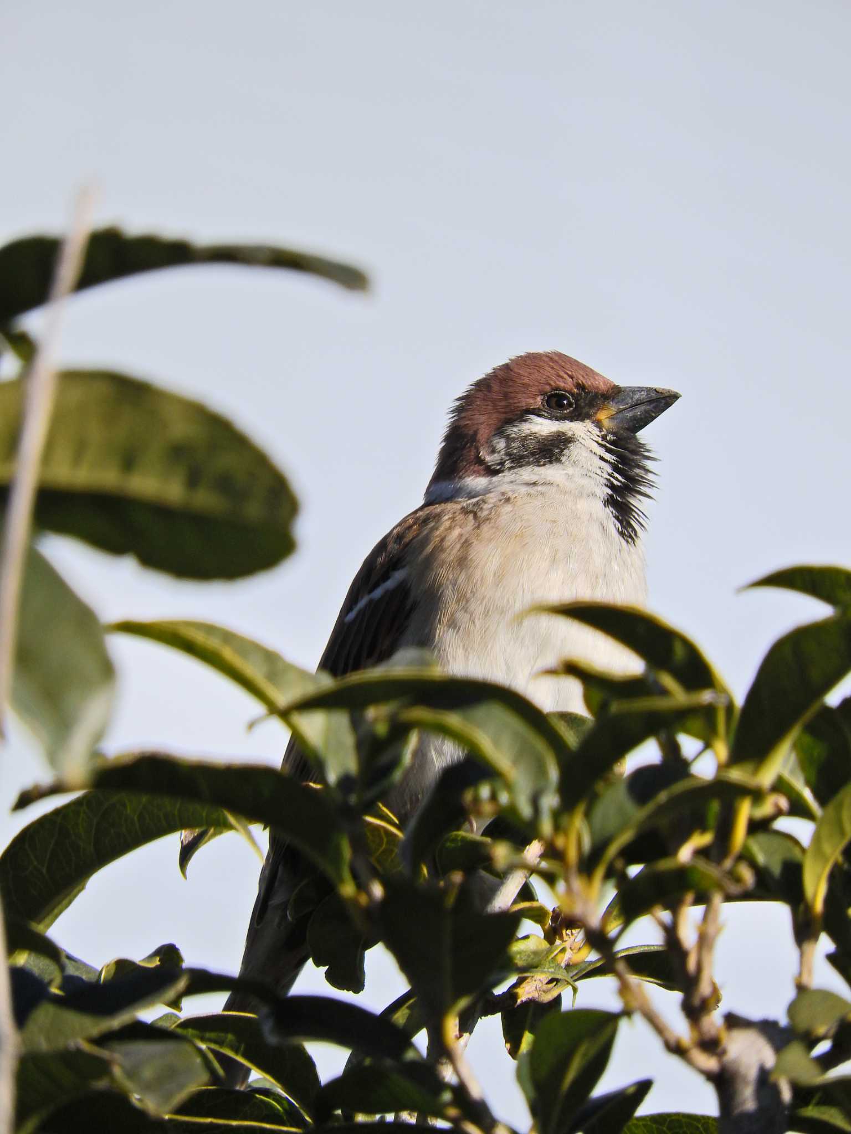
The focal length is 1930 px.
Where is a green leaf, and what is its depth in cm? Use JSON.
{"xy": [239, 797], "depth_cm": 30.8}
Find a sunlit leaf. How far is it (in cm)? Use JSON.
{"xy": [61, 669], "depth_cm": 28.7}
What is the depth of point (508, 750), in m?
0.305
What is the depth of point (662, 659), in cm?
31.3
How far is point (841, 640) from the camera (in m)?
0.308
